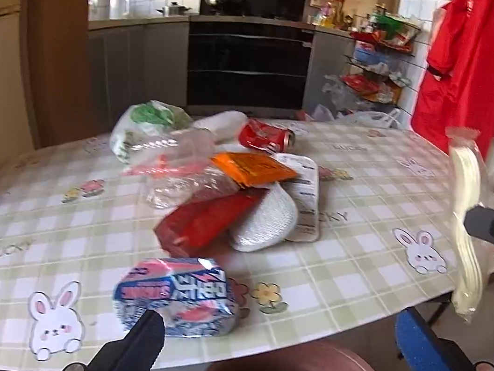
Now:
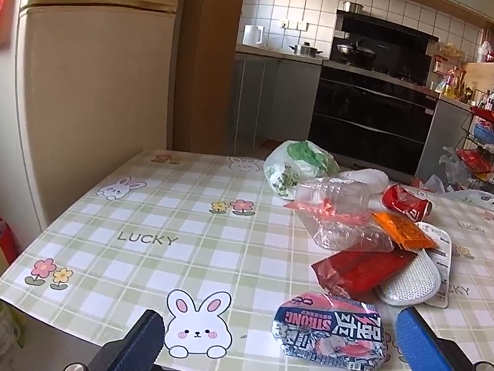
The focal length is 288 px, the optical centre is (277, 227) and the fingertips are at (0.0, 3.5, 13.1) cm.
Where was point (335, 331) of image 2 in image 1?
[174, 296]
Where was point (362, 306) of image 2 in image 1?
[200, 262]
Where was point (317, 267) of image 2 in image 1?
[157, 231]
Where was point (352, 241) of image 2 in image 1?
[187, 194]
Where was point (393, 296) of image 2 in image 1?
[245, 241]
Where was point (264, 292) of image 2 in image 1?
[112, 271]
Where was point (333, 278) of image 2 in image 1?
[170, 238]
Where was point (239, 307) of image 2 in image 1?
[88, 294]
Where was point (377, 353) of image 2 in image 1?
[222, 312]
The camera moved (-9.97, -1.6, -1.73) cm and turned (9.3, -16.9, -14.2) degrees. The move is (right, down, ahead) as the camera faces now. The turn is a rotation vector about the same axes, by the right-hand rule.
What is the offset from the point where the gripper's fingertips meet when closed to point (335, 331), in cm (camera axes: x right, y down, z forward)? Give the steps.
Match in image 1: (174, 296)
Lens distortion: too large to triangulate
Depth ≈ 28.2 cm
Right of the camera ≈ 6.0 cm
Down from the camera ≈ 10.8 cm
From the fingertips = (right, down, depth) − fingertips = (6.0, 10.8, 28.2) − (0.0, 3.5, 13.1) = (6.0, 7.3, 15.1) cm
Between the fingers? no
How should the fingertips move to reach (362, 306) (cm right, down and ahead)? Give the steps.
Match in image 1: (200, 262)
Lens distortion: too large to triangulate
Depth ≈ 30.0 cm
Right of the camera ≈ 9.4 cm
Down from the camera ≈ 8.7 cm
From the fingertips = (right, down, depth) − fingertips = (9.4, 8.7, 30.0) − (0.0, 3.5, 13.1) = (9.4, 5.2, 16.9) cm
Between the fingers? no
